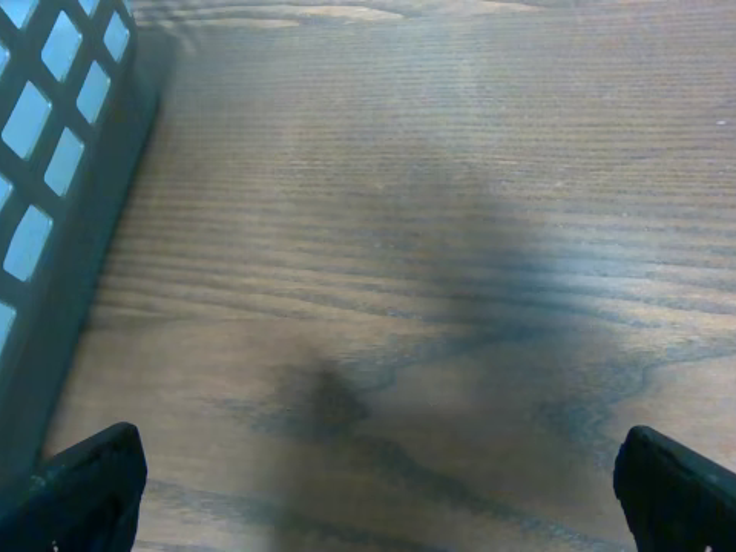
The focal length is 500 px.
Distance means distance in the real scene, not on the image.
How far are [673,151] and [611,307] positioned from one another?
0.263 feet

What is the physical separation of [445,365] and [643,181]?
114 mm

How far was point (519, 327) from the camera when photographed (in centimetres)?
18.5

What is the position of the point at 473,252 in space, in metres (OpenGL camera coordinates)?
(0.042, 0.010, -0.201)

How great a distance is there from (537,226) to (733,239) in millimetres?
73

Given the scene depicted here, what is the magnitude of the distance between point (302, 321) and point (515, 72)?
0.157m

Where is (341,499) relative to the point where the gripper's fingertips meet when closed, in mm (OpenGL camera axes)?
(-10, -42, -73)

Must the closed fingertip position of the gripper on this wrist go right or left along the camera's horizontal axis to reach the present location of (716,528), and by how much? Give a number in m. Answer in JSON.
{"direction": "right", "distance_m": 0.047}

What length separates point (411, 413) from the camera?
0.177 metres

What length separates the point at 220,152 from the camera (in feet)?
0.798

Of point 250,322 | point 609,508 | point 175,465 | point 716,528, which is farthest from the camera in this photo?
point 250,322

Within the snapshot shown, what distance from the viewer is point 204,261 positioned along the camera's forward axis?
21.7 centimetres

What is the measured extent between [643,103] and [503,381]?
0.145 meters

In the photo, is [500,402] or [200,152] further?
[200,152]

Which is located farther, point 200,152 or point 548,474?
point 200,152

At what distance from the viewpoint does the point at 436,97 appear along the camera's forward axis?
0.239m

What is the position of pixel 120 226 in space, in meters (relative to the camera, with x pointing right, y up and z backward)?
(-0.115, 0.023, -0.231)

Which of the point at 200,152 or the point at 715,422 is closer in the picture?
the point at 715,422

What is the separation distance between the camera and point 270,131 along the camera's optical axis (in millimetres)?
245

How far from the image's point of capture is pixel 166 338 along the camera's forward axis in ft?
0.668

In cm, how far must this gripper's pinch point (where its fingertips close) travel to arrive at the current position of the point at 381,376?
8.9

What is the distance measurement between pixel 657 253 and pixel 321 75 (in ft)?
0.586

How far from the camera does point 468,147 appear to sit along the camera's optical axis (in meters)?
0.223

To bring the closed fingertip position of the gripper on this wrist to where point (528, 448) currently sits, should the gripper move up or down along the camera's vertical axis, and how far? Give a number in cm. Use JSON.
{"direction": "down", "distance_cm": 2.4}

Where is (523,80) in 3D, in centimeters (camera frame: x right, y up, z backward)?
(7.4, 9.4, -23.6)

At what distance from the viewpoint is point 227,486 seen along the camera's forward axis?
0.175m

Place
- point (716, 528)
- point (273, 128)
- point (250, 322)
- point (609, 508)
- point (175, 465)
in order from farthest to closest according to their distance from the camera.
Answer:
1. point (273, 128)
2. point (250, 322)
3. point (175, 465)
4. point (609, 508)
5. point (716, 528)
